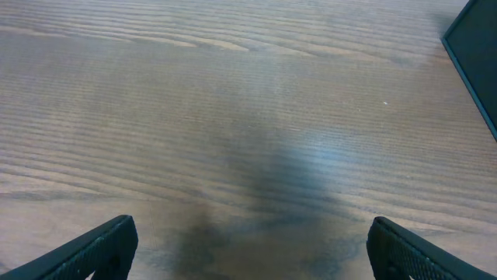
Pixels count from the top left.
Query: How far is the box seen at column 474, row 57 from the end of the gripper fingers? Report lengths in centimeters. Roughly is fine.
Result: 30 centimeters.
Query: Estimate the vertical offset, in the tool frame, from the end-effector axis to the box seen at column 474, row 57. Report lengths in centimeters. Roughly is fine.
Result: 4 centimeters up.
